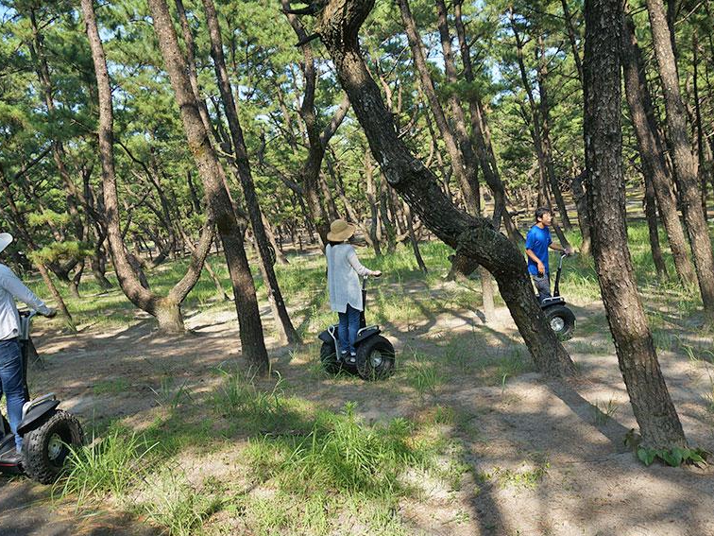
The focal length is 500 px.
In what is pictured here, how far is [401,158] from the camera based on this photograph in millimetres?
4481

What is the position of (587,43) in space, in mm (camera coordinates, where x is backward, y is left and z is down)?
(-3461, -1600, -1548)

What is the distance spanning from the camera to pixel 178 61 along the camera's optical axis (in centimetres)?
619

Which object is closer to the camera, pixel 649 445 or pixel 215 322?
pixel 649 445

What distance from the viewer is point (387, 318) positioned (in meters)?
9.96

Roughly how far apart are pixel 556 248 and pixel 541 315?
70.6 inches

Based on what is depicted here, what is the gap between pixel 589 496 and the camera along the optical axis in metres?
3.25

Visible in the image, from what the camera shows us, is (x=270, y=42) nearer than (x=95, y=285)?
Yes

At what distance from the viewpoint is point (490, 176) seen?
10.7 m

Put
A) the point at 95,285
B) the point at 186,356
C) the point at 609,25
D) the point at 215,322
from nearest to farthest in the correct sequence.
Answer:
the point at 609,25, the point at 186,356, the point at 215,322, the point at 95,285

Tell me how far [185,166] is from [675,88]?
19526 millimetres

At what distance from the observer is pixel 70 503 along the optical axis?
362 centimetres

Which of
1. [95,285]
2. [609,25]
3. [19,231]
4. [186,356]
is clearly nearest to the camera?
[609,25]

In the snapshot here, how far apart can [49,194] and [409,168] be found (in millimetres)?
30305

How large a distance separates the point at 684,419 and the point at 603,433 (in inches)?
29.2

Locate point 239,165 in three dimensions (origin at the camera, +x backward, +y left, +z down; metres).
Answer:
(-8.38, 1.95, -1.69)

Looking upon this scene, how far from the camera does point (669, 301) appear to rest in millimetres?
8611

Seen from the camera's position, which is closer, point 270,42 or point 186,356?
point 186,356

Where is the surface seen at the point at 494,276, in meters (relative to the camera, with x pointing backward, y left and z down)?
(-5.02, -1.39, 0.09)

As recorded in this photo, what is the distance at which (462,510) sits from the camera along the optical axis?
3295 mm

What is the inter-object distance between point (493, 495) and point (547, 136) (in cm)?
2007

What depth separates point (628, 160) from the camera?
89.9ft

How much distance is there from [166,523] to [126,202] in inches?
1507
